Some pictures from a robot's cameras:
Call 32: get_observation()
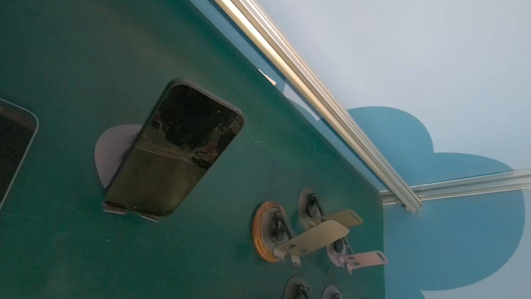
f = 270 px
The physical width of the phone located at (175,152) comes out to 7 centimeters.
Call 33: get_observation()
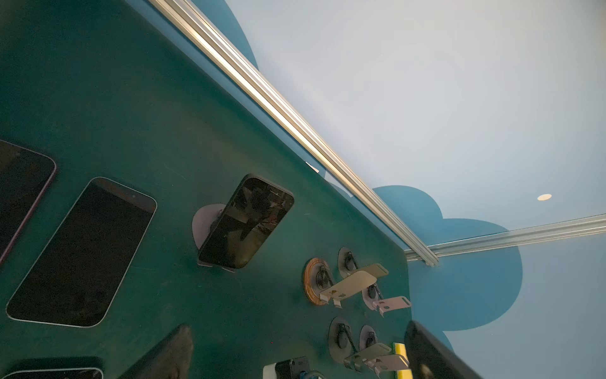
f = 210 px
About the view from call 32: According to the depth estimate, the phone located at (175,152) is 23 centimeters from the camera.
